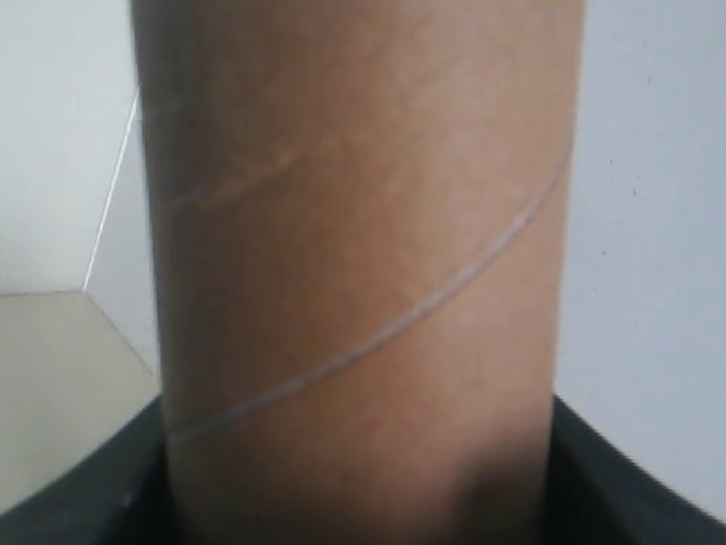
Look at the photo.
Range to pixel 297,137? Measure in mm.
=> I'd estimate 64 mm.
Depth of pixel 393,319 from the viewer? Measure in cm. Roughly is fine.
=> I'd say 7 cm.
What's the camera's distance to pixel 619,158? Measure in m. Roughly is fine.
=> I'd say 0.52 m.
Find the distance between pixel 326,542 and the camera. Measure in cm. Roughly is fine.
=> Pixel 326,542 sits about 8 cm away.
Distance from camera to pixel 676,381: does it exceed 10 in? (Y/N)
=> Y
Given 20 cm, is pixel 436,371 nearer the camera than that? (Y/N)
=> Y
